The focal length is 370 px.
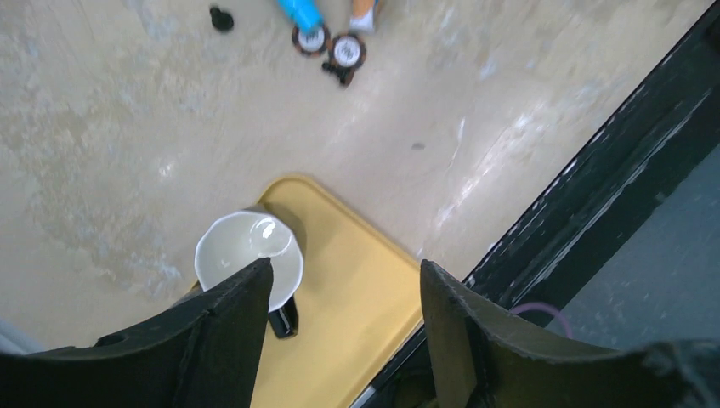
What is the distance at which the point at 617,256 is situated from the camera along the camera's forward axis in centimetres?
41.3

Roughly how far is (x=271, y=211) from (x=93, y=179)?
18.6cm

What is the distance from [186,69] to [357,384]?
1.276 ft

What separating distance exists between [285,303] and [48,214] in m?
0.289

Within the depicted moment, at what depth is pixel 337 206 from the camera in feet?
1.299

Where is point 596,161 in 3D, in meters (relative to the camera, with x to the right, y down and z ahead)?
(0.267, -0.048, 0.405)

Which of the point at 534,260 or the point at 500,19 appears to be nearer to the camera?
the point at 500,19

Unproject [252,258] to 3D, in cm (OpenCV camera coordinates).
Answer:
(-8.6, 4.4, 29.2)

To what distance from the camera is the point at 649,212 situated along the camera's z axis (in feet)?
1.342

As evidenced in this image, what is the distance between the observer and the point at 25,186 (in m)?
0.378

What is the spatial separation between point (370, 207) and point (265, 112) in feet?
0.490

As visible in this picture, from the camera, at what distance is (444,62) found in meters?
0.388

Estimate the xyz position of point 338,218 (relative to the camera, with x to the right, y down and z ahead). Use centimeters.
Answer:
(-2.3, 1.6, 39.7)

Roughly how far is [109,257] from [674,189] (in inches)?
24.90

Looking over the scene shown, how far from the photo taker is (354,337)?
411mm

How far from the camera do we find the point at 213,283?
28.6 centimetres

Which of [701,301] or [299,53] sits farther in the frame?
[701,301]

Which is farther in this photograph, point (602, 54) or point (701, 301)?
point (701, 301)

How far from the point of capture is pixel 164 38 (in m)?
0.371

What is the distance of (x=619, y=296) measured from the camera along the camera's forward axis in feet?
1.372

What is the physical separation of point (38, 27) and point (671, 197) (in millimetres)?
695
